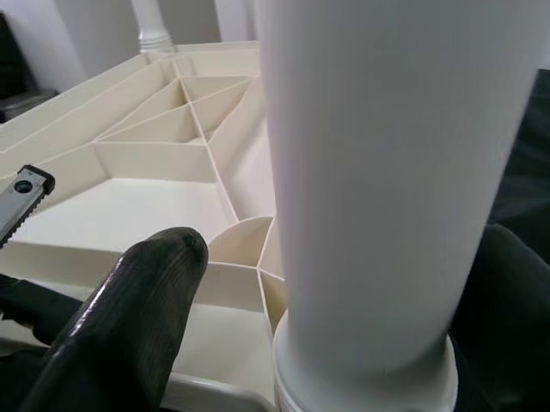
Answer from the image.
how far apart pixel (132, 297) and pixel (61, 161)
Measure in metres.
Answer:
0.22 metres
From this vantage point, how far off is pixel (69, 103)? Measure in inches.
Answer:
13 inches
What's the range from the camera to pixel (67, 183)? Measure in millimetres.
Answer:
239 millimetres
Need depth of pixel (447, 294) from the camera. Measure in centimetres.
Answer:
6 centimetres
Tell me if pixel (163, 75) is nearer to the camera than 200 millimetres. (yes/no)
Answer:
No
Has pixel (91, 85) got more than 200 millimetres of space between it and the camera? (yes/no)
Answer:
Yes
